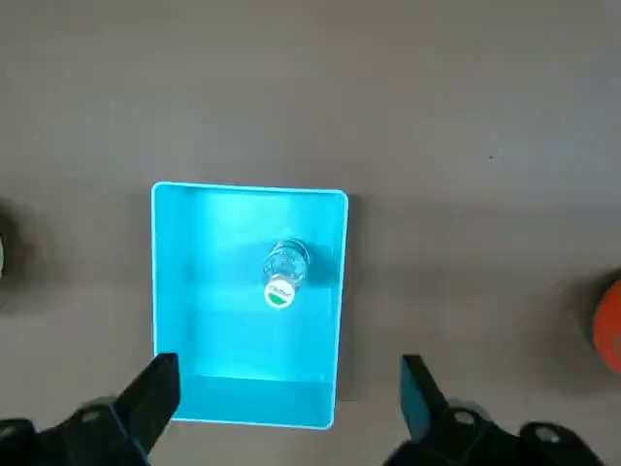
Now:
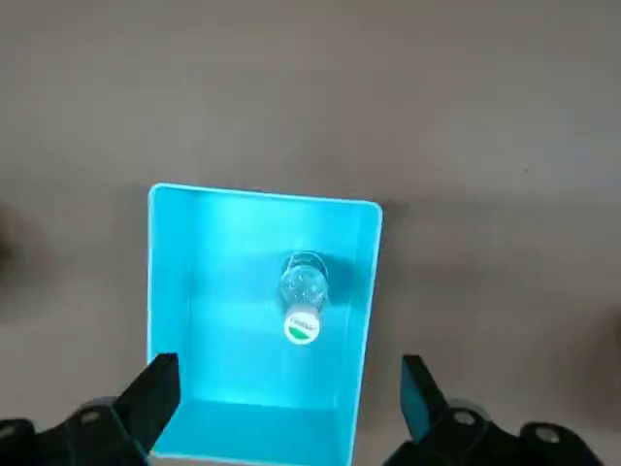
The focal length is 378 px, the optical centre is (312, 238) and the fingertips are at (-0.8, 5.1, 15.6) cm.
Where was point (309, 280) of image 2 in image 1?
[289, 260]
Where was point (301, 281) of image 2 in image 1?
[282, 261]
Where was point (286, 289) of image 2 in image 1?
[269, 267]
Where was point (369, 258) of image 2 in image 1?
[340, 241]
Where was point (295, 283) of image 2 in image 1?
[277, 263]
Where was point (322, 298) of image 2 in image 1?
[302, 278]
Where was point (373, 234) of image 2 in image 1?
[341, 219]
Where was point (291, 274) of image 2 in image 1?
[274, 255]
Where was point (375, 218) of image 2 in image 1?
[342, 205]
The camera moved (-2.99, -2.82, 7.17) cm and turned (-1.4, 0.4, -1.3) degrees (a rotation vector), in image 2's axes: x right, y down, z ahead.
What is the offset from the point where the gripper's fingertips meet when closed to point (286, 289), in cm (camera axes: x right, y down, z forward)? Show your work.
In image 1: (269, 267)
Lens distortion: small
Corrected for the turn = (269, 267) rotated by (1.4, -0.4, 1.3) degrees = (266, 257)
Shift in y = 257 - 289 = -32 px
Pixels from centre = 257 - 238 = 19 px
Depth = (focal length * move down - pixels from centre * move ahead) / shift = (378 * (-2.82) - 19 * 7.17) / (-32) = (-1065.96 - 136.23) / (-32) = -1202.19 / (-32) = 37.6 cm
Right of the camera = (x - centre x) * depth / focal length = (286 - 312) * 37.6 / 378 = -2.6 cm
Down from the camera = (y - centre y) * depth / focal length = (289 - 238) * 37.6 / 378 = 5.1 cm
Offset = (right, down, depth) - fingertips = (-2.6, 5.1, 37.6) - (-0.8, 5.1, 15.6) = (-1.8, 0.0, 22.0) cm
Between the fingers? no
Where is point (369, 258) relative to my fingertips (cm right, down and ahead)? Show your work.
In image 1: (340, 241)
Lens distortion: small
Corrected for the turn = (340, 241) rotated by (1.4, -0.4, 1.3) degrees = (337, 232)
Shift in x = 337 - 369 = -32 px
Pixels from centre = 337 - 312 = 25 px
Depth = (focal length * move right - pixels from centre * move ahead) / shift = (378 * (-2.99) - 25 * 7.17) / (-32) = (-1130.22 - 179.25) / (-32) = -1309.47 / (-32) = 40.9 cm
Right of the camera = (x - centre x) * depth / focal length = (369 - 312) * 40.9 / 378 = 6.2 cm
Down from the camera = (y - centre y) * depth / focal length = (258 - 238) * 40.9 / 378 = 2.2 cm
Offset = (right, down, depth) - fingertips = (6.2, 2.2, 40.9) - (-0.8, 5.1, 15.6) = (7.0, -2.9, 25.3) cm
Between the fingers? no
